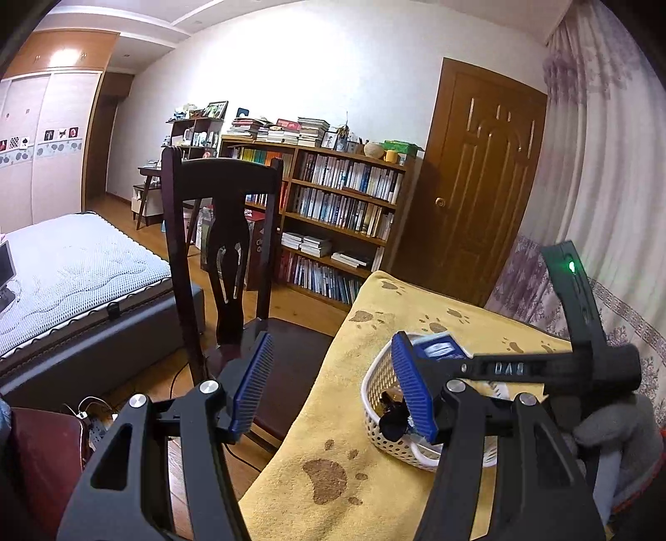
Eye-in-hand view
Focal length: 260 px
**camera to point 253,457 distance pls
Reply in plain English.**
Point 253,457 lies at roughly 705 millimeters from the camera.

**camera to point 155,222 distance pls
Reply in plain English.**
Point 155,222 lies at roughly 2701 millimeters from the camera.

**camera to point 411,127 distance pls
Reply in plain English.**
Point 411,127 lies at roughly 1582 millimeters from the camera.

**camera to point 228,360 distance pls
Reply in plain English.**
Point 228,360 lies at roughly 663 millimeters from the camera.

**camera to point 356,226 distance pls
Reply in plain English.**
Point 356,226 lies at roughly 1790 millimeters from the camera.

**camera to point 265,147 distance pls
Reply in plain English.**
Point 265,147 lies at roughly 1903 millimeters from the camera.

